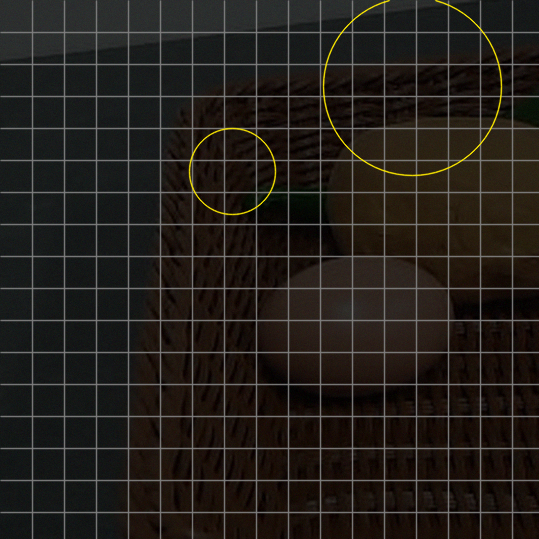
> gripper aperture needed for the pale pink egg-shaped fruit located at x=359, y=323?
About 6.0 centimeters
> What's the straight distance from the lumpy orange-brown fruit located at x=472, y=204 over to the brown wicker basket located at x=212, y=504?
About 14.0 centimeters
